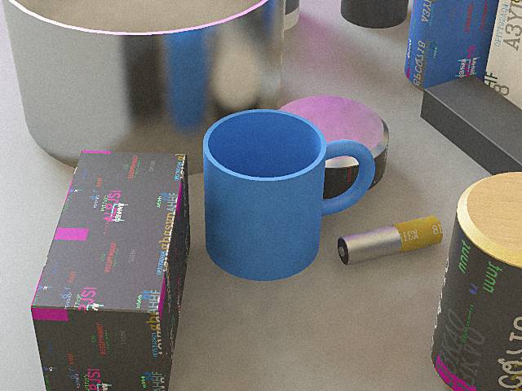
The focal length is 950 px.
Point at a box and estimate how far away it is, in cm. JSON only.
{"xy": [115, 274], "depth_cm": 47.8}
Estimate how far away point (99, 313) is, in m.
0.460
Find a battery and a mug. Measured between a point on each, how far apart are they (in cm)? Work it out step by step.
Battery: at (389, 240), depth ≈ 58.7 cm
Mug: at (271, 208), depth ≈ 54.4 cm
Offset in the image plane ≈ 7.7 cm
Depth offset = 58.7 - 54.4 = 4.3 cm
Total distance = √(offset in the image plane² + depth offset²) = √(7.7² + 4.3²) = 8.8 cm
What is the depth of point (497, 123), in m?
0.672
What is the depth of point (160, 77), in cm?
60.4
